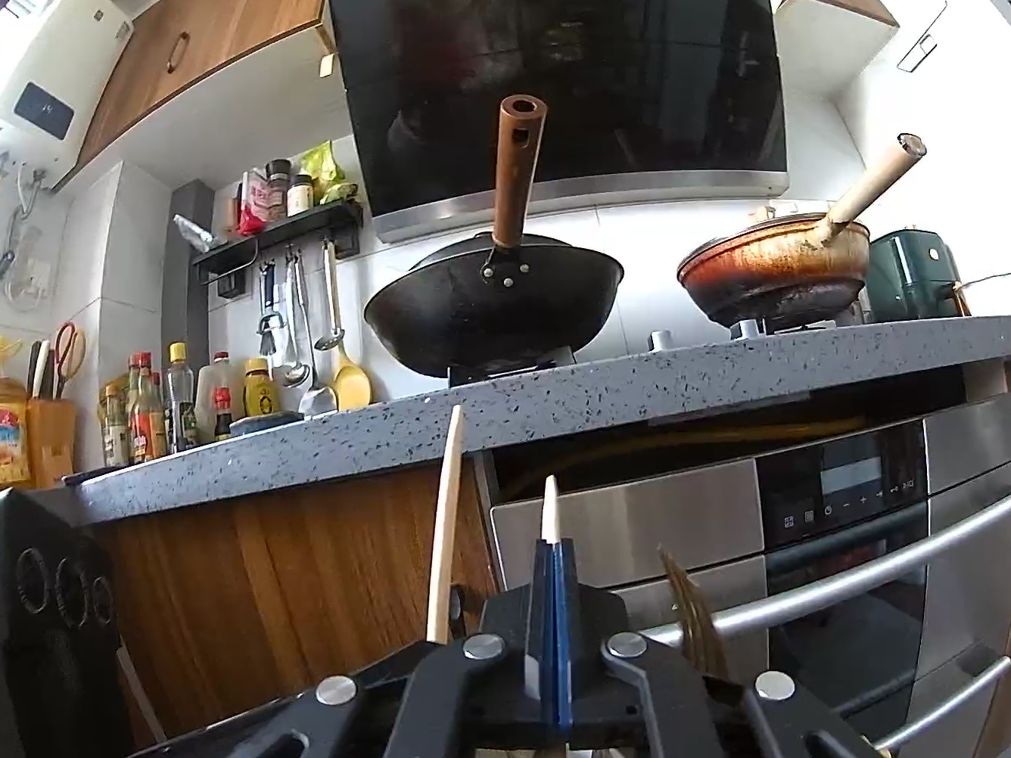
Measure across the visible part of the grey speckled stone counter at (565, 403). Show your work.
Actual span ≈ 4.3 cm
Opposite edges: (559, 369), (571, 435)
Span in pixels = √((571 − 559)² + (435 − 369)²) = 67 px
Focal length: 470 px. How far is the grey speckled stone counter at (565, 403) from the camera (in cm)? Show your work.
Depth = focal length × actual span / span in pixels = 470 × 4.3 / 67 = 30.2 cm
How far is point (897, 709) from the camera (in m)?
0.337
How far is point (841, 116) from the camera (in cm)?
87.6
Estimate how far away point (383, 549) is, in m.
0.326
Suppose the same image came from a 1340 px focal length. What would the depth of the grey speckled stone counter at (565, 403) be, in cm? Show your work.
Depth = focal length × actual span / span in pixels = 1340 × 4.3 / 67 = 86.0 cm
